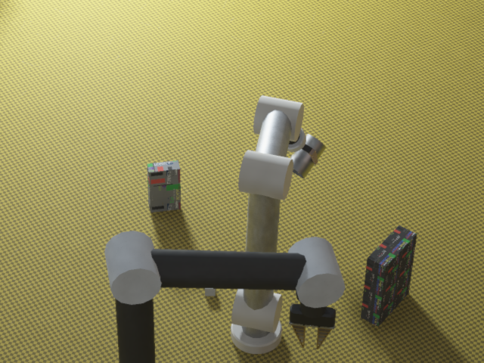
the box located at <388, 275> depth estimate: 366 cm.
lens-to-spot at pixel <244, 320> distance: 363 cm.
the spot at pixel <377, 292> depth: 369 cm.
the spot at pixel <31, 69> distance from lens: 460 cm.
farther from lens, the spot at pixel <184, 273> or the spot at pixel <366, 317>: The spot at pixel <366, 317>.
